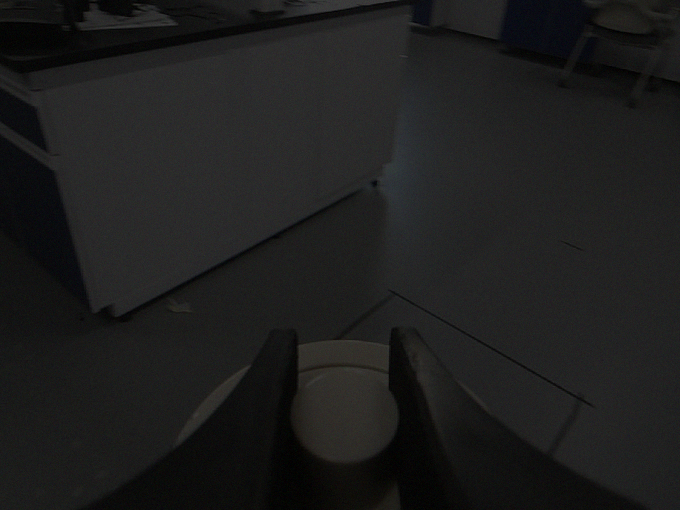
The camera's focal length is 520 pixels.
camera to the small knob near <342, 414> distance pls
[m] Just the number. 0.10
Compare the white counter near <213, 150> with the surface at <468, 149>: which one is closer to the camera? white counter near <213, 150>
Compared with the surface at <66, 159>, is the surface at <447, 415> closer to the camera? Yes
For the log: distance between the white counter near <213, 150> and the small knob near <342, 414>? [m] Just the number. 1.51
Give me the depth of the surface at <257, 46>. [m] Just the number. 1.50
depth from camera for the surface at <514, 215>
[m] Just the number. 2.25
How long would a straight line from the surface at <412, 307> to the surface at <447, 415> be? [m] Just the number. 1.64
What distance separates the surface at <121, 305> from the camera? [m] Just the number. 1.53
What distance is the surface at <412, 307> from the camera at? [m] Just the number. 1.69
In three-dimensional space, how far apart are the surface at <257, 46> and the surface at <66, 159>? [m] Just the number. 0.61
